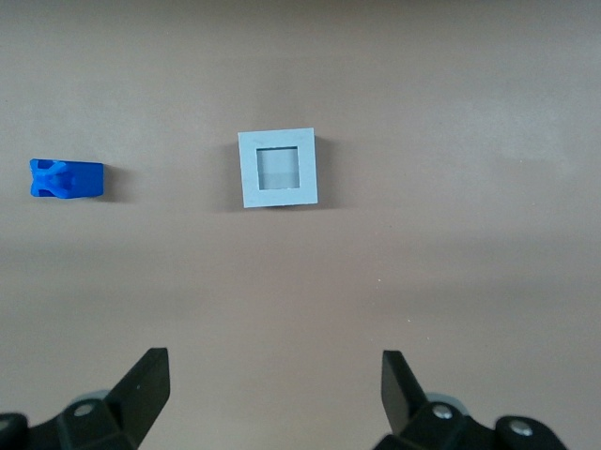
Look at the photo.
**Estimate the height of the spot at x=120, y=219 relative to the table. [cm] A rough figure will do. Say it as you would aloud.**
Zero centimetres

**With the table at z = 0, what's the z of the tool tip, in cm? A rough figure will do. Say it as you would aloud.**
Thirty-seven centimetres

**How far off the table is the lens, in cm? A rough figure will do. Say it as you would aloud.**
Fifty-two centimetres

